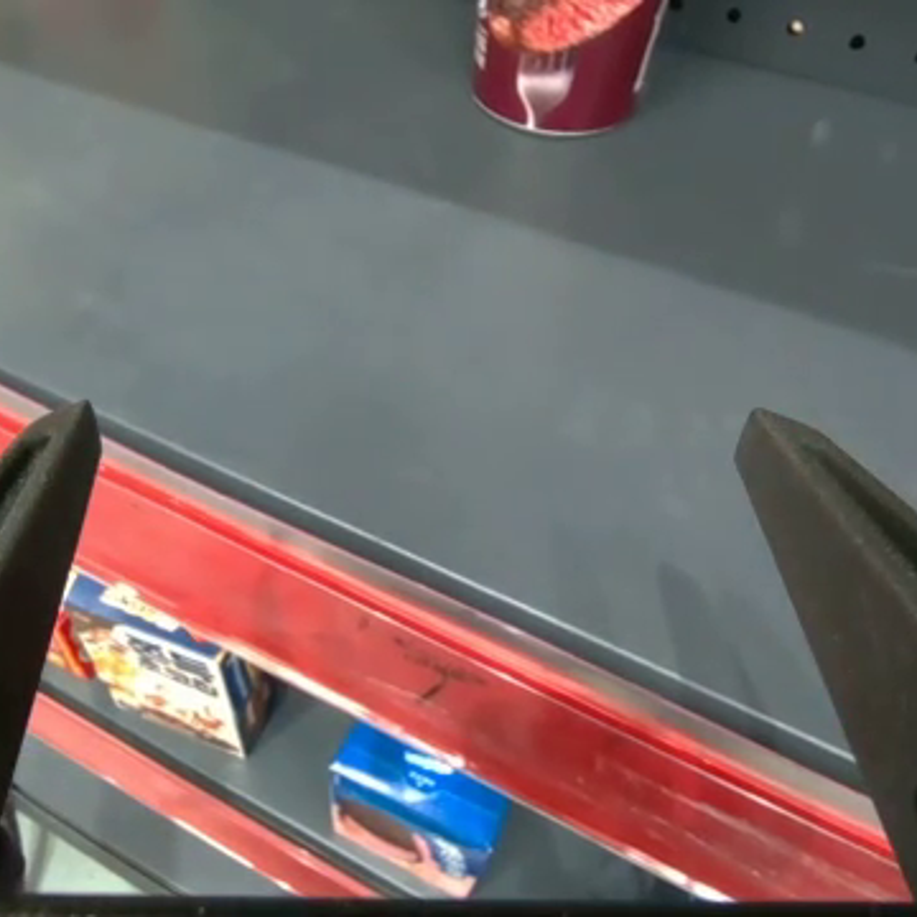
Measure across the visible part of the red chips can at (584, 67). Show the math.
Real span ≈ 7.0 cm
Edge pixels: (475, 67), (645, 67)
Span in pixels = 645 - 475 = 170 px
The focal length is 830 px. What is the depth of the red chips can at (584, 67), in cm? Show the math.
Depth = focal length * real span / span in pixels = 830 * 7.0 / 170 = 34.2 cm
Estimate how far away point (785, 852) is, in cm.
20.0
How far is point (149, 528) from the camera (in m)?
0.257
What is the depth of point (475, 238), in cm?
29.8
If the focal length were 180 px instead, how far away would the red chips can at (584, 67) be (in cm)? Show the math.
Depth = focal length * real span / span in pixels = 180 * 7.0 / 170 = 7.4 cm
